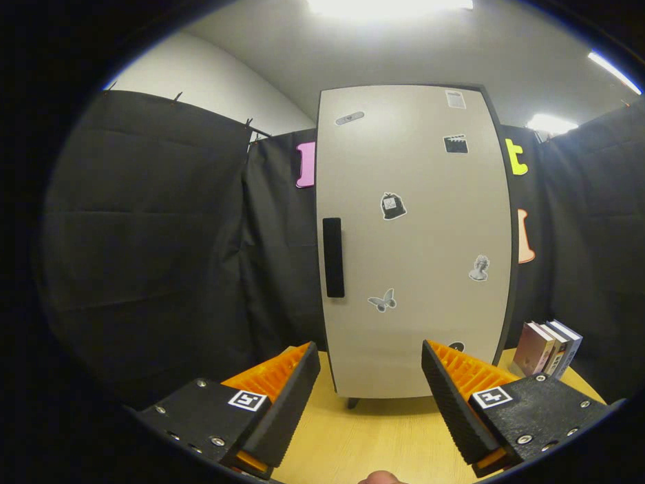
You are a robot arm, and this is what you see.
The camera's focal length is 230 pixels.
Say whether the spot at pixel 322,398 is located less than 1 m from the camera that shot this.
Yes.
Quick one: depth of the spot at pixel 487,298?
About 0.302 m from the camera.
Next: the spot at pixel 456,310 or the spot at pixel 223,350, which is closer to the camera?
Should be the spot at pixel 456,310.
